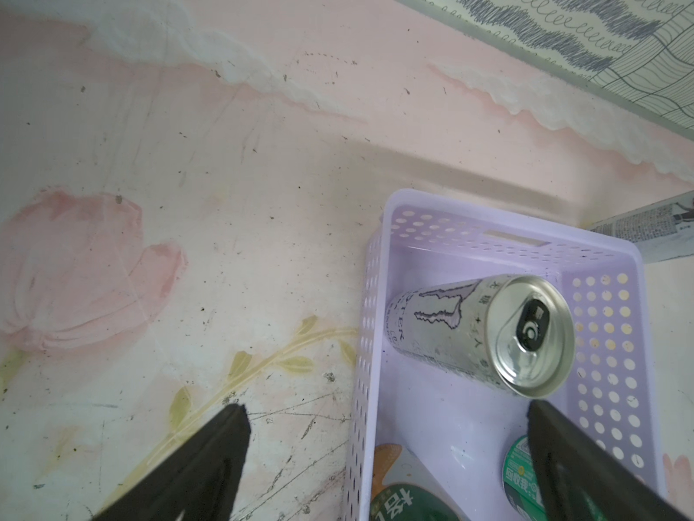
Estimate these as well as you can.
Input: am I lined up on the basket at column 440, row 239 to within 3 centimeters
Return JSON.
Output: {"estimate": false}
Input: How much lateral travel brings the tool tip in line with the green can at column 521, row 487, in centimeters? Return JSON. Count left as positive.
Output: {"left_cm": -11.6}
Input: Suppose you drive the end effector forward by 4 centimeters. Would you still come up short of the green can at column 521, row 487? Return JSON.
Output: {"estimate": true}
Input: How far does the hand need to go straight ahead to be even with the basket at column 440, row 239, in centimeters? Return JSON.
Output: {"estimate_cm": 18.5}
